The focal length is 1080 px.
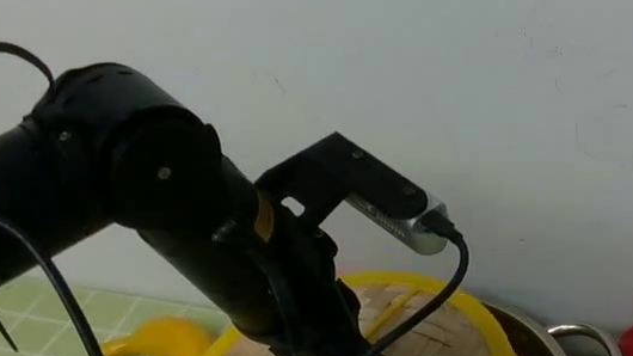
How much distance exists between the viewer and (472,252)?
0.788 m

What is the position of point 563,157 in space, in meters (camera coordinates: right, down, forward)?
(0.162, -0.014, 0.702)

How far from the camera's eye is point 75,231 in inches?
19.55

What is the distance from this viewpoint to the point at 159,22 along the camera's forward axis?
795 millimetres

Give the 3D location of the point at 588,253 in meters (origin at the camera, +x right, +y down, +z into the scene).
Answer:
(0.189, 0.053, 0.740)

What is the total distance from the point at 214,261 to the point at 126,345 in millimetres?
415

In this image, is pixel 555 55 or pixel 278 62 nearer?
pixel 555 55

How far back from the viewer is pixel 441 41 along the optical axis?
69.3cm

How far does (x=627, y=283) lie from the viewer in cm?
74.0

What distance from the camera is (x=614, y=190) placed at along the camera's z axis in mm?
698

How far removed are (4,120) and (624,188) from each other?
0.519 metres

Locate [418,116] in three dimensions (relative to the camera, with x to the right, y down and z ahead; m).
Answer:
(0.069, -0.042, 0.738)

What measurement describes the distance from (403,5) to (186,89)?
0.204 m

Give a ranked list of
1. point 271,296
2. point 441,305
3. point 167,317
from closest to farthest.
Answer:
point 271,296 → point 441,305 → point 167,317

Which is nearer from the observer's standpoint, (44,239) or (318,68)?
(44,239)

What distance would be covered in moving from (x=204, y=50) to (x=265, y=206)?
0.826 ft

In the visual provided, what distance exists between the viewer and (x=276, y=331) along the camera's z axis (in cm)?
60.0

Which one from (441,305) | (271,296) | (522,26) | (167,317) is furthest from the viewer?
(167,317)

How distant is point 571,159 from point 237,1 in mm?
251

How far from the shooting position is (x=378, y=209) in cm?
62.2

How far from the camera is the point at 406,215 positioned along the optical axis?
2.027 ft

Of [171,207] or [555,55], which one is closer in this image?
[171,207]

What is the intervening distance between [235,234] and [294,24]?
0.785ft
